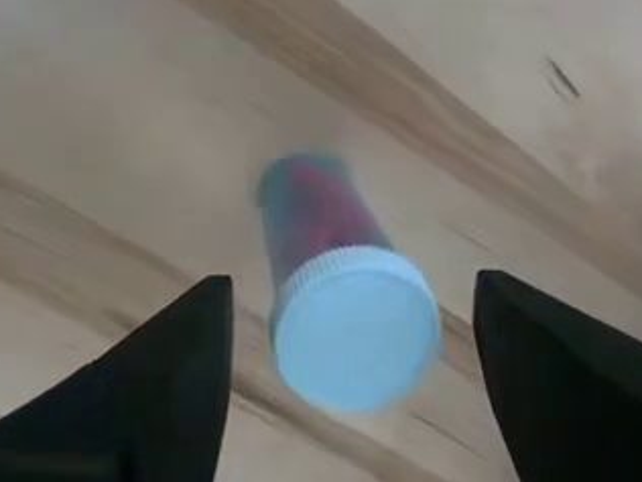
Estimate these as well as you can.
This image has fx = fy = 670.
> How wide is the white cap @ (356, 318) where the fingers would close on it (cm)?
2.4 cm
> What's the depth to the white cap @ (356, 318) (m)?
0.092 m
